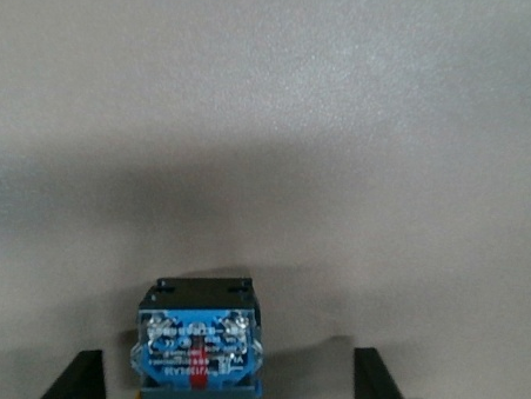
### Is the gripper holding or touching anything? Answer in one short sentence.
The gripper doesn't appear to be holding anything, as its two dark fingers are spread apart.

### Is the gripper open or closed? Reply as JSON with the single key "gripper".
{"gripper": "open"}

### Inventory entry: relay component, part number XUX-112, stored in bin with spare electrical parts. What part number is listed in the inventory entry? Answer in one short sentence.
The listed part number is XUX-112.

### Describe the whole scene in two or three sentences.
A small device with a clear, blue and black body and a red strip on its front sits on a plain grey surface. The dark tips of two gripper fingers show at the bottom of the view, one on each side of it. The rest of the surface is empty apart from soft shadows and a patch of light near the top.

